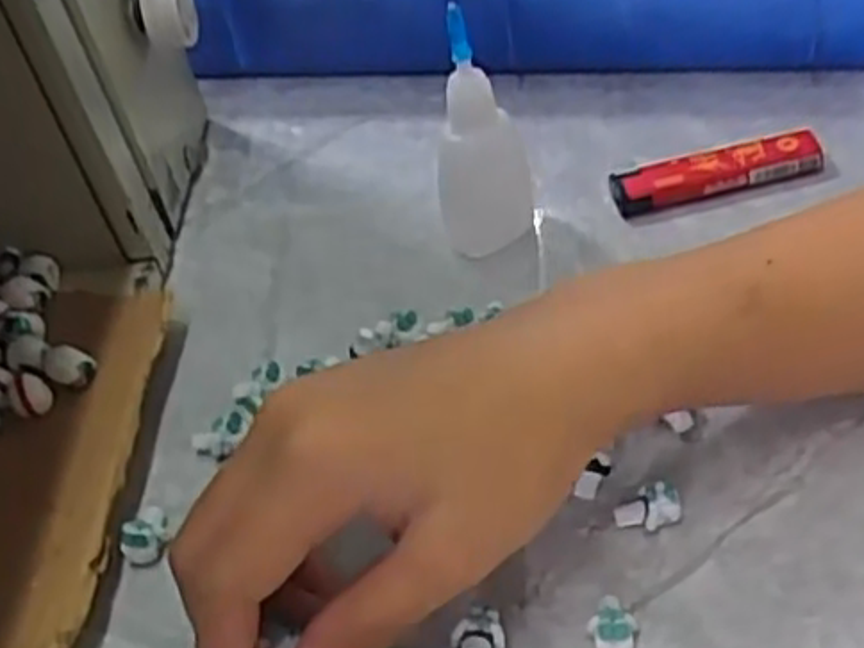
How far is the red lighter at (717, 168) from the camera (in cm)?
40.8
